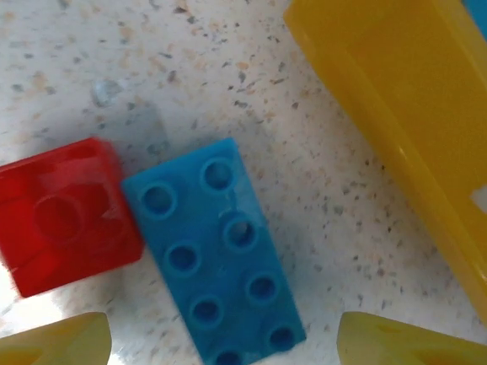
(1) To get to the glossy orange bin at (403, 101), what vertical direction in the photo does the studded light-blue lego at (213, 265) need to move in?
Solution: up
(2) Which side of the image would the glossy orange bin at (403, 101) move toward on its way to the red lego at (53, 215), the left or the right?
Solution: left
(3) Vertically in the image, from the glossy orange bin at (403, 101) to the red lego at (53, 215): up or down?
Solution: down
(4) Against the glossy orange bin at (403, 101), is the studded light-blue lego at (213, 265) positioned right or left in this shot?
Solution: left
